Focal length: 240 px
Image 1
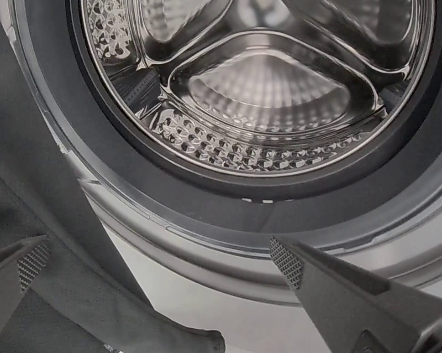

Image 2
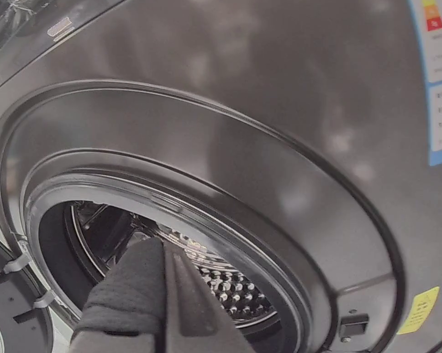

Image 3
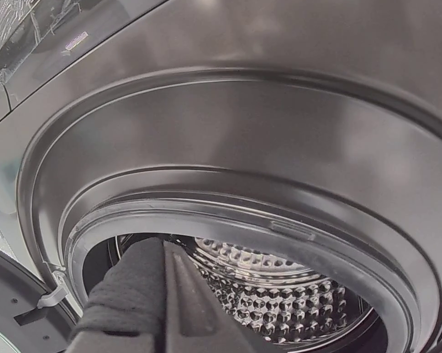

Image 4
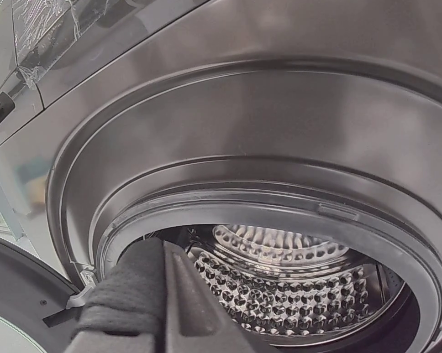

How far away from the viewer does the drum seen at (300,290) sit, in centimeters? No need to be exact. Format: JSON {"answer_cm": 51}
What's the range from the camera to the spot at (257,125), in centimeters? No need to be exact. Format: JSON {"answer_cm": 12}
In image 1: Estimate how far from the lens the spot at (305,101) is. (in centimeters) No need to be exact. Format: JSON {"answer_cm": 40}
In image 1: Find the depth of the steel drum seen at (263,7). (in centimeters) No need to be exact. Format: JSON {"answer_cm": 30}
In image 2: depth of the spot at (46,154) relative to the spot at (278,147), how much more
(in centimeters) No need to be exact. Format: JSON {"answer_cm": 5}
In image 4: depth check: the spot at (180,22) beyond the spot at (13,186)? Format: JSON {"answer": false}
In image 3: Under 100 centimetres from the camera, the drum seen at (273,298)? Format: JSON {"answer": true}
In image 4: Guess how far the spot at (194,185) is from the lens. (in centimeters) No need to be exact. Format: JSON {"answer_cm": 15}
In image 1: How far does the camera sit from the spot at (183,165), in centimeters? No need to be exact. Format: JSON {"answer_cm": 25}
